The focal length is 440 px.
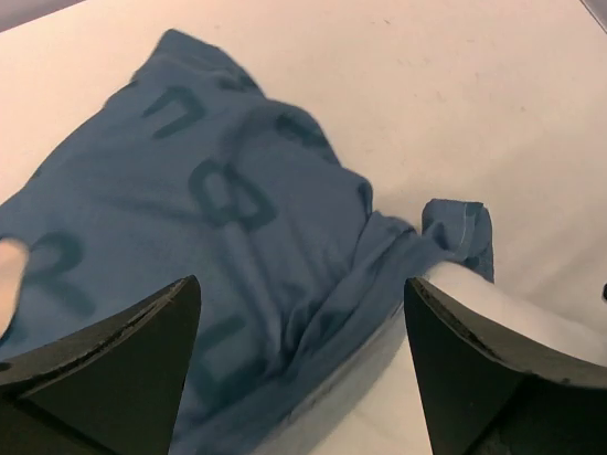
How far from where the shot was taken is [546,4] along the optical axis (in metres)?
0.565

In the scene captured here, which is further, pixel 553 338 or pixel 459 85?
pixel 459 85

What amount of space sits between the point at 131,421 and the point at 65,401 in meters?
0.028

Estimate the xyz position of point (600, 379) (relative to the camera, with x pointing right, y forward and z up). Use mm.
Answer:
(45, 63, -23)

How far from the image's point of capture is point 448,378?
0.100 metres

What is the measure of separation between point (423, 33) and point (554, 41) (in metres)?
0.181

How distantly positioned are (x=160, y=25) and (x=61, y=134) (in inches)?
6.32

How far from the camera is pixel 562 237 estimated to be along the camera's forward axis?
1.565 feet

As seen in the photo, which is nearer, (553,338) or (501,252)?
(553,338)

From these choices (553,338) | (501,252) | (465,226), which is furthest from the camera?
(501,252)

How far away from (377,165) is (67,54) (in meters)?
0.346

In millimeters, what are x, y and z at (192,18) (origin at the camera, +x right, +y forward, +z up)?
(-124, 490, 234)

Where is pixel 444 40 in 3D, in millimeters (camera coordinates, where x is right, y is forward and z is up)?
(173, 527, 229)

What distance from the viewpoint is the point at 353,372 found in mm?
242

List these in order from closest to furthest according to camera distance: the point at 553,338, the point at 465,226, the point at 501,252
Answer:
the point at 553,338
the point at 465,226
the point at 501,252

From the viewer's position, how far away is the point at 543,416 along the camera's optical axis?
5.7cm

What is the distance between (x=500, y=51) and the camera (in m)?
0.534

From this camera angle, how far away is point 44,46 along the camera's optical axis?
0.460 m

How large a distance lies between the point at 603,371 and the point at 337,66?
0.476 m

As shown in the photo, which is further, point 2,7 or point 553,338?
point 2,7

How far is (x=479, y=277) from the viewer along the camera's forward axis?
0.910 ft

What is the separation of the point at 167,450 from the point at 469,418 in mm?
81

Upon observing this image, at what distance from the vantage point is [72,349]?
0.284ft
